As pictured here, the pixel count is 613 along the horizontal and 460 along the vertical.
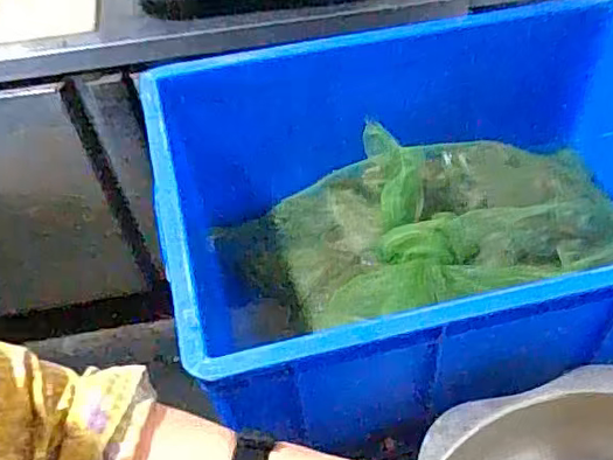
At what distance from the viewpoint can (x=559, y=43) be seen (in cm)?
71.6

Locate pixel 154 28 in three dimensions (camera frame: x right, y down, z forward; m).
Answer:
(-0.240, -0.322, 1.139)

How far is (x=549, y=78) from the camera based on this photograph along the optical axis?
756 millimetres

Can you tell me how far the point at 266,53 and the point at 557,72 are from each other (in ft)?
1.09

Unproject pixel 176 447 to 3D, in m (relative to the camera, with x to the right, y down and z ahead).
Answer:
(-0.072, 0.122, 0.373)

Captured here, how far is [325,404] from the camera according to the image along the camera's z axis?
48.9cm

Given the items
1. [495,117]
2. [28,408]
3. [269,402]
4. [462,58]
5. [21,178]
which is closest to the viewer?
[28,408]

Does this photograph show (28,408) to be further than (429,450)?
No

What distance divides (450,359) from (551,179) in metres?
0.36

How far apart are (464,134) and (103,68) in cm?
63.5

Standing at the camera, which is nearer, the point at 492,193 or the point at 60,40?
the point at 492,193

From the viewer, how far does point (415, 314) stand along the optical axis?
0.45 meters

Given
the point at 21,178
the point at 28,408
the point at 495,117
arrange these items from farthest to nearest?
the point at 21,178
the point at 495,117
the point at 28,408

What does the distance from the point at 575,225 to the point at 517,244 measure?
7.2cm

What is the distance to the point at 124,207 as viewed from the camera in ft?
4.59

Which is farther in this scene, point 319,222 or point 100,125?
point 100,125

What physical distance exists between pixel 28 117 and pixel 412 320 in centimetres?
96.3

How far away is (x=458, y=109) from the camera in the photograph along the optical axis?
2.594 feet

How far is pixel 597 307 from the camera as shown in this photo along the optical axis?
502 mm

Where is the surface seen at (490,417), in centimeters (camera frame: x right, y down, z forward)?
(14.9, 15.1, 51.2)

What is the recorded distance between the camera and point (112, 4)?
1146 mm

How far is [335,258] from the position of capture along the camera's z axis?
0.74 m

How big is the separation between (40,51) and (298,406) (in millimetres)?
894
